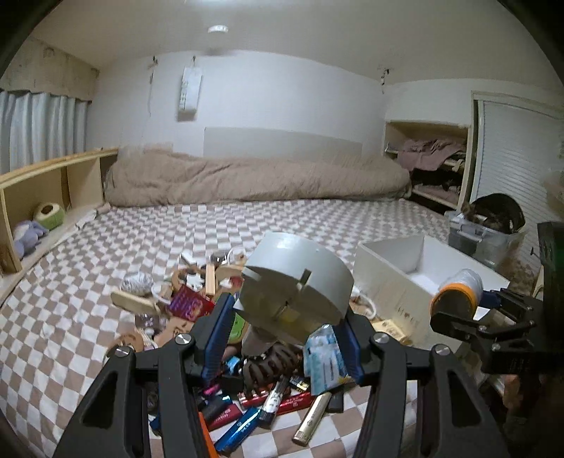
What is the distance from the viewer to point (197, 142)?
1112 mm

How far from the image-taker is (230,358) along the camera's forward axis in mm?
275

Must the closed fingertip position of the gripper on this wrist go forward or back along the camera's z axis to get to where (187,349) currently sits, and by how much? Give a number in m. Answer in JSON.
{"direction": "back", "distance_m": 0.064}

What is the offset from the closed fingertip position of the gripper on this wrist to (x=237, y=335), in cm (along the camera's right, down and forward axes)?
(-6.1, 10.4, 16.2)

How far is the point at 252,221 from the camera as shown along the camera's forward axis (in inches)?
32.46

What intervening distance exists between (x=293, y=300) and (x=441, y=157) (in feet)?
4.884

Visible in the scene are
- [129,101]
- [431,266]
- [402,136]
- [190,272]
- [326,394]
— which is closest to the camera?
[326,394]

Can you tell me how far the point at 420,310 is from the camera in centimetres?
28.0

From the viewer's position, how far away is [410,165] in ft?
4.118

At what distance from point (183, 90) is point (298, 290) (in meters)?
1.347

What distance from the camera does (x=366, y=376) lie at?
0.194 feet

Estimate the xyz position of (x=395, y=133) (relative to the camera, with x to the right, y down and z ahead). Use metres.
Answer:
(0.948, -0.876, 1.430)

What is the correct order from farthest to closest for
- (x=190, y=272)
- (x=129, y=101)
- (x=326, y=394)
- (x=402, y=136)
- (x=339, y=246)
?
(x=402, y=136), (x=129, y=101), (x=339, y=246), (x=190, y=272), (x=326, y=394)

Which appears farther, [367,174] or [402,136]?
[402,136]

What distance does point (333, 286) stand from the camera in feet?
0.277

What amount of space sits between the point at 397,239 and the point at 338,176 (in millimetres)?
777

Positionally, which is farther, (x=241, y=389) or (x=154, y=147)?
(x=154, y=147)

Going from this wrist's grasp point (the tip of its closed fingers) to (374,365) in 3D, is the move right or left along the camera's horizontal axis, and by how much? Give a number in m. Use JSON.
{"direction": "right", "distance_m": 0.034}

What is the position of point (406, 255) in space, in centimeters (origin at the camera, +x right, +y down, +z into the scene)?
(33.9, 4.0, 50.7)

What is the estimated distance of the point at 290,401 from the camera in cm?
21.9

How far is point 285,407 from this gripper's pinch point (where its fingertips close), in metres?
0.191

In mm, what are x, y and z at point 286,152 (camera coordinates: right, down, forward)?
(45, -564, 1295)

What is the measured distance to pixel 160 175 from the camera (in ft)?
3.023

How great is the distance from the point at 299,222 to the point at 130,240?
2.081 feet

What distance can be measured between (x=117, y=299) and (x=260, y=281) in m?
0.424

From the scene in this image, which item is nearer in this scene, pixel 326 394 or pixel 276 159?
pixel 326 394

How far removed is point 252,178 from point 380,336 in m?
1.074
